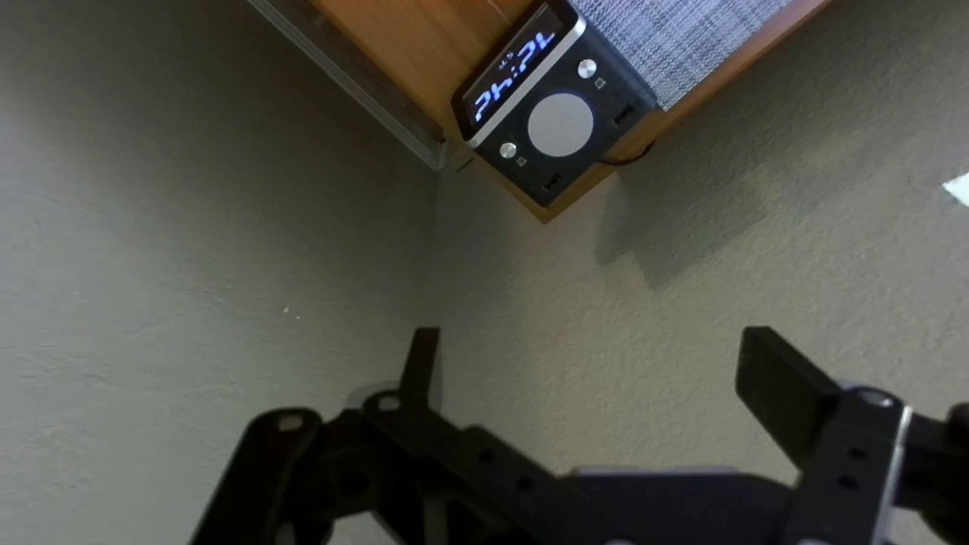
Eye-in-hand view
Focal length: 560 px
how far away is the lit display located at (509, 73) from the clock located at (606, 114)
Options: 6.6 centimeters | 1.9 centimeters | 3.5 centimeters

6.6 centimeters

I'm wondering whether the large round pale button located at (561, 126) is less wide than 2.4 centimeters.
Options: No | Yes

No

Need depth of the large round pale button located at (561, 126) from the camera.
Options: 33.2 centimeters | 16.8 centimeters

33.2 centimeters

